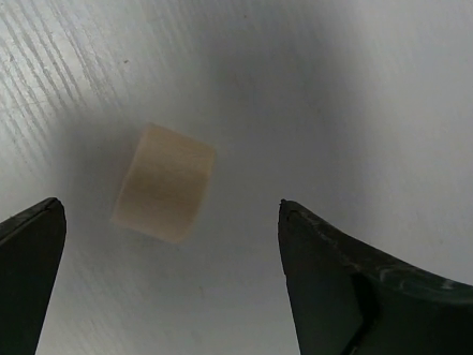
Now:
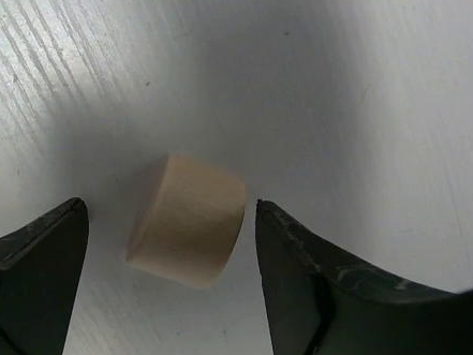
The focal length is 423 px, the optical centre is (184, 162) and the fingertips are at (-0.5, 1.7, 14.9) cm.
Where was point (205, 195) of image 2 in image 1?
[177, 156]
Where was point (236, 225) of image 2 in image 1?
[204, 182]
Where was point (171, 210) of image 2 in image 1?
[146, 168]
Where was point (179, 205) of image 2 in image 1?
[154, 163]
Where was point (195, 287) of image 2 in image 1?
[171, 241]
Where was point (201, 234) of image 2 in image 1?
[173, 189]
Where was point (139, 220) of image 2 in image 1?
[121, 181]
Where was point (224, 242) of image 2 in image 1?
[194, 196]
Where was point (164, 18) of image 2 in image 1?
[139, 4]
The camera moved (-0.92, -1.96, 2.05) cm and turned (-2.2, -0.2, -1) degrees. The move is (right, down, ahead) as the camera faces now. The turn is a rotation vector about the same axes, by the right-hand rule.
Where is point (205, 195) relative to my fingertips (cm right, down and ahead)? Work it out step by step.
In image 1: (177, 156)
Lens distortion: small
Corrected for the turn = (177, 156) rotated by (2.2, 0.2, 1) degrees = (179, 140)
Shift in y = 140 − 195 = -55 px
Pixels from centre = 140 − 162 = -22 px
Depth = (focal length × move down − pixels from centre × move ahead) / shift = (423 × (-1.96) − (-22) × 2.05) / (-55) = (-829.08 − (-45.1)) / (-55) = -783.98 / (-55) = 14.3 cm
Right of the camera = (x − centre x) × depth / focal length = (205 − 184) × 14.3 / 423 = 0.7 cm
Down from the camera = (y − centre y) × depth / focal length = (195 − 162) × 14.3 / 423 = 1.1 cm
Offset = (right, down, depth) − fingertips = (0.7, 1.1, 14.3) − (-0.5, 1.7, 14.9) = (1.2, -0.6, -0.6) cm
Between the fingers? yes
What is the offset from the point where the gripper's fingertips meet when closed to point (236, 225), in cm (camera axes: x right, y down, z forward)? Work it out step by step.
In image 1: (204, 182)
Lens distortion: small
Corrected for the turn = (204, 182) rotated by (2.2, 0.2, 1) degrees = (205, 166)
Shift in y = 166 − 225 = -59 px
Pixels from centre = 166 − 162 = 4 px
Depth = (focal length × move down − pixels from centre × move ahead) / shift = (423 × (-1.96) − 4 × 2.05) / (-59) = (-829.08 − 8.2) / (-59) = -837.28 / (-59) = 14.2 cm
Right of the camera = (x − centre x) × depth / focal length = (236 − 184) × 14.2 / 423 = 1.7 cm
Down from the camera = (y − centre y) × depth / focal length = (225 − 162) × 14.2 / 423 = 2.1 cm
Offset = (right, down, depth) − fingertips = (1.7, 2.1, 14.2) − (-0.5, 1.7, 14.9) = (2.2, 0.4, -0.7) cm
Between the fingers? maybe
